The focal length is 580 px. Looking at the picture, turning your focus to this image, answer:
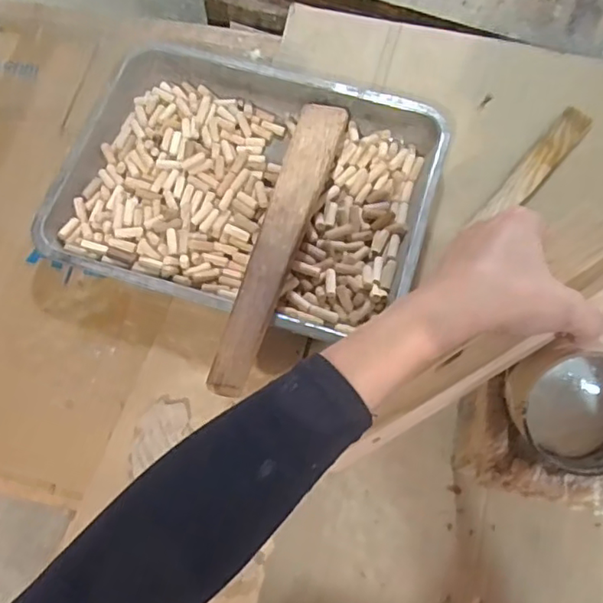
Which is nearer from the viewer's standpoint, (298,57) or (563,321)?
(563,321)

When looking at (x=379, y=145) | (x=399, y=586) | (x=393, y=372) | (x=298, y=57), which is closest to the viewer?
(x=393, y=372)

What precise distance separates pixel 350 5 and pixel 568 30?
28.9 centimetres

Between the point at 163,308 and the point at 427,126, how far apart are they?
36.5 centimetres

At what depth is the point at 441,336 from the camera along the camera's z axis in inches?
11.93

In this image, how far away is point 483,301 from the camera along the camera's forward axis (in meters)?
0.30

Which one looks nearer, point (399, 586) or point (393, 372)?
point (393, 372)

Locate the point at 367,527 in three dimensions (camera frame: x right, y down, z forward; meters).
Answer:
(0.062, 0.212, 0.544)

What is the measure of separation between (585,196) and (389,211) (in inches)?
8.90

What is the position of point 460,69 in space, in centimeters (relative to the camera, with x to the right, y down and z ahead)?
(20.0, -29.2, 73.0)

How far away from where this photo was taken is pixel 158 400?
1.955 feet

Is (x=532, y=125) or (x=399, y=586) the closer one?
(x=399, y=586)

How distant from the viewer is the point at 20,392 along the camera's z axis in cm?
60.3

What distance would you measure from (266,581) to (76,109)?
0.60 meters

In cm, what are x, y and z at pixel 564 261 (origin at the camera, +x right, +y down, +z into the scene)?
(15.6, -2.4, 34.5)

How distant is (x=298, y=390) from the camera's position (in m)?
0.29

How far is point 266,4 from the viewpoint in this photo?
861 millimetres

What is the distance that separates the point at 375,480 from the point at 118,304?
0.33 meters

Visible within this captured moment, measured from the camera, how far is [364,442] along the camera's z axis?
413 millimetres

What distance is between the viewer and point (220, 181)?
2.188 feet

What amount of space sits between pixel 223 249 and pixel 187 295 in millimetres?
85

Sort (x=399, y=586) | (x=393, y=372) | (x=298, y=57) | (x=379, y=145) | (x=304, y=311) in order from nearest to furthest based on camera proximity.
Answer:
(x=393, y=372), (x=399, y=586), (x=304, y=311), (x=379, y=145), (x=298, y=57)

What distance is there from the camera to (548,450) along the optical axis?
0.40 meters
